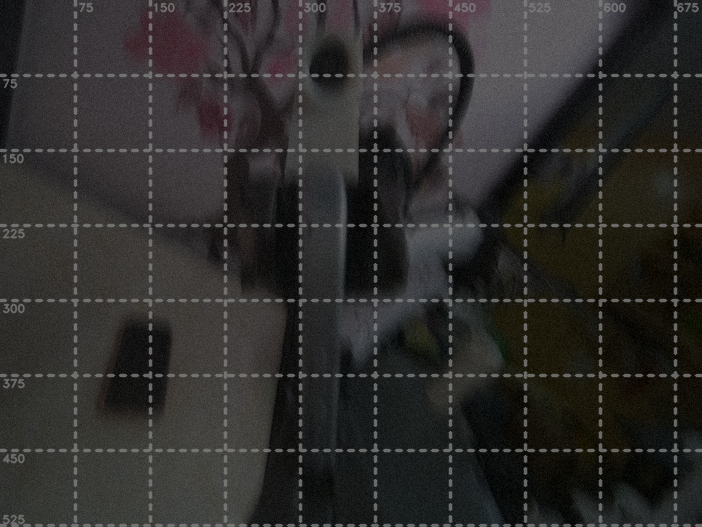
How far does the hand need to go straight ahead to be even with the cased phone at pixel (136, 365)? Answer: Roughly 24.8 cm
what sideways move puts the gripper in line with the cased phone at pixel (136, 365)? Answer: Left by 24.0 cm
